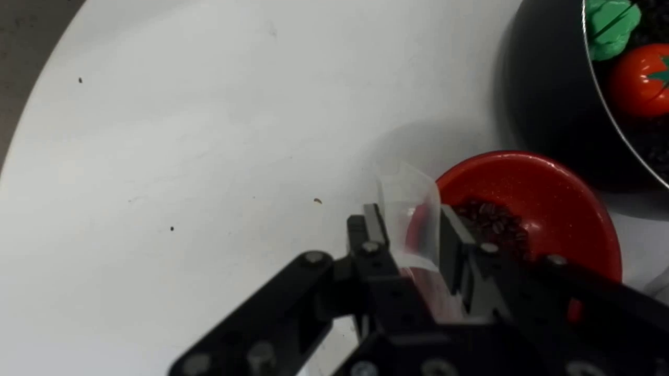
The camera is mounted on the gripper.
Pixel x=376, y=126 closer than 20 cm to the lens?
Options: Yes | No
No
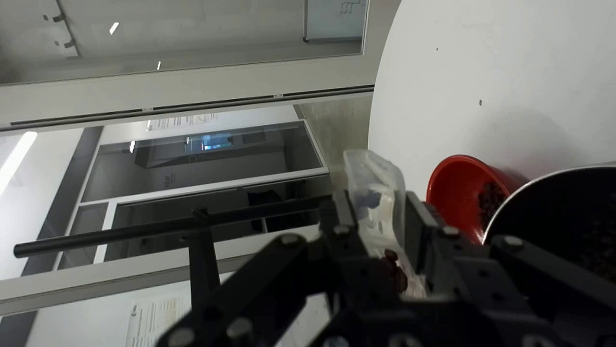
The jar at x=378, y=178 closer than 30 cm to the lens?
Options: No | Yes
Yes
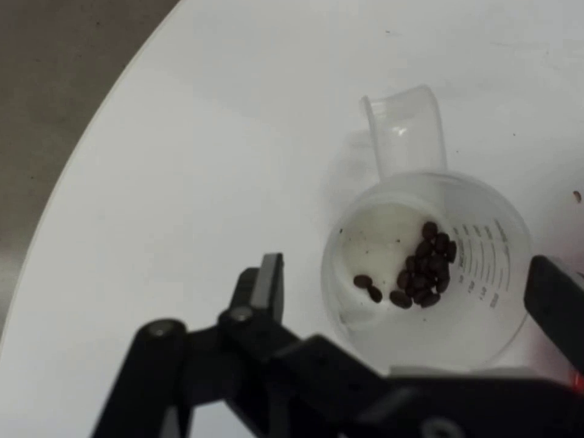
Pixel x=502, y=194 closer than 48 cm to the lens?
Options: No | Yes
Yes
